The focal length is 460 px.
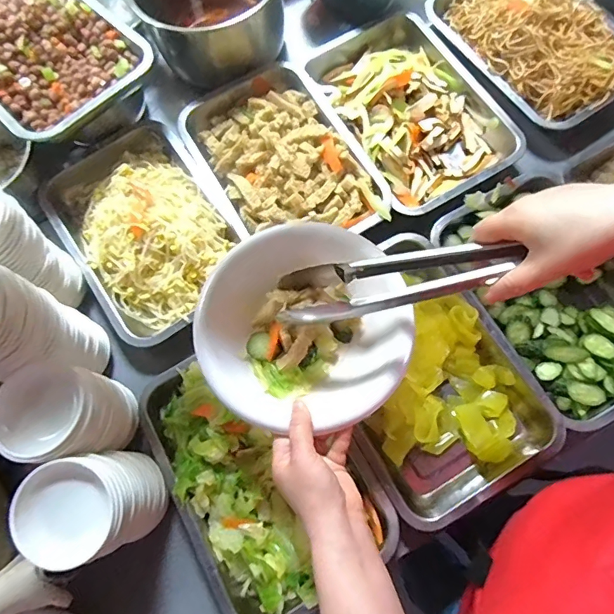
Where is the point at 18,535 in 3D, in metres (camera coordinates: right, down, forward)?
(-0.245, 0.194, 0.393)

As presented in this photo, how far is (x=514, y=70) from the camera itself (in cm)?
63.9

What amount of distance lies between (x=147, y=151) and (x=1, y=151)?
218 mm

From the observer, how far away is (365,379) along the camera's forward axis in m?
0.451

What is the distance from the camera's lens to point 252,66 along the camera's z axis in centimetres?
69.1

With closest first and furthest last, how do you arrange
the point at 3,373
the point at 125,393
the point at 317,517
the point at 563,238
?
the point at 563,238, the point at 317,517, the point at 3,373, the point at 125,393

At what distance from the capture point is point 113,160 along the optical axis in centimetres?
64.8

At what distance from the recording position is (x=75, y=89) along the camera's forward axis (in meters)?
0.584

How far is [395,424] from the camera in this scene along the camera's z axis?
540 mm

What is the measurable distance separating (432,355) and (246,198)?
1.004ft

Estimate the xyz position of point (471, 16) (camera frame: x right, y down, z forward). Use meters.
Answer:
(0.238, -0.420, 0.669)

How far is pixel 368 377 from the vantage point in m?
0.450

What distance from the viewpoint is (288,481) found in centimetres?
39.5

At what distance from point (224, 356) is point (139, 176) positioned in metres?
0.299

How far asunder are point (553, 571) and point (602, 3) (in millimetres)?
828

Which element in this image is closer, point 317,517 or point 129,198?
point 317,517

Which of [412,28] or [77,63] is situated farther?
[412,28]

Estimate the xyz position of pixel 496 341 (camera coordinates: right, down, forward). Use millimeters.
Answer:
(221, 40, 540)

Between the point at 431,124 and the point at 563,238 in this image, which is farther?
the point at 431,124

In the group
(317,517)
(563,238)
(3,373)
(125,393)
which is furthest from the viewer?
(125,393)

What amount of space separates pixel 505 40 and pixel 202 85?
0.441m

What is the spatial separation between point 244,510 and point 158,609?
0.486 feet

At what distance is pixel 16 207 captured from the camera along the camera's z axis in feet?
1.556
